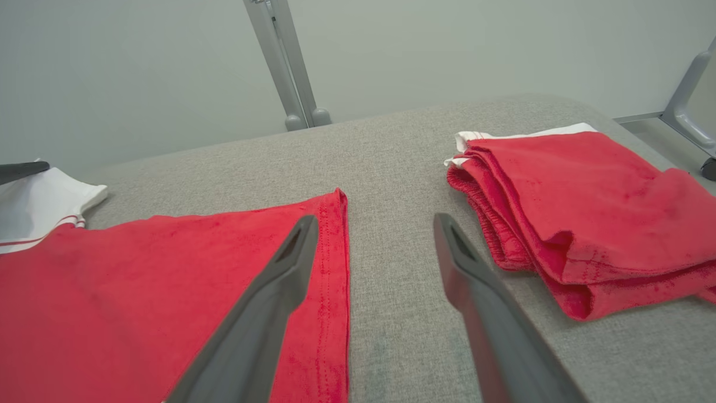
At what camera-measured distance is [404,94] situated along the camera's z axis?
2.142 feet

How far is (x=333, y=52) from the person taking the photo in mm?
577

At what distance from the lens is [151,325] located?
0.189 metres

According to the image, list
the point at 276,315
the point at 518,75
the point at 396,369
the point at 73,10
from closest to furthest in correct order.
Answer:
the point at 276,315, the point at 396,369, the point at 73,10, the point at 518,75

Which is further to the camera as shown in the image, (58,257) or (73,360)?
(58,257)

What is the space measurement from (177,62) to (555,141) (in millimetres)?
630

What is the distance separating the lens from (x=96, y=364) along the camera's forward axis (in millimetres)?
175

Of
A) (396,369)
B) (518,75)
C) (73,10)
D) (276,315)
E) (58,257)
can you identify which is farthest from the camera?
(518,75)

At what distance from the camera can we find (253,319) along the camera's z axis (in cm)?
6.9

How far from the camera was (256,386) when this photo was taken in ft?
0.199

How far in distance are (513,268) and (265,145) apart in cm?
30.3

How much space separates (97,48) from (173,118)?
0.552 feet

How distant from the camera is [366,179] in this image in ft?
0.909

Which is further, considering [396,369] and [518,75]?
[518,75]

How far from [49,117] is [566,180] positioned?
88.5 centimetres

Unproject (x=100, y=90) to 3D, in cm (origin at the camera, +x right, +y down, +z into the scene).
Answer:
(-50.9, -21.9, 55.7)

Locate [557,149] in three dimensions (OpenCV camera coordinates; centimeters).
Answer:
(16.4, -4.3, 23.2)

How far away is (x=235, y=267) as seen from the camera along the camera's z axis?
21.5cm

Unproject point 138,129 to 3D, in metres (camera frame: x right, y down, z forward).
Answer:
(-0.476, -0.157, 0.622)

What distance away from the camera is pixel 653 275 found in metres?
0.139

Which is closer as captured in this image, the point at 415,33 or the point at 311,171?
the point at 311,171

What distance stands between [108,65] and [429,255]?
0.679 metres

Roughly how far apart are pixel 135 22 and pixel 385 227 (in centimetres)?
59.2
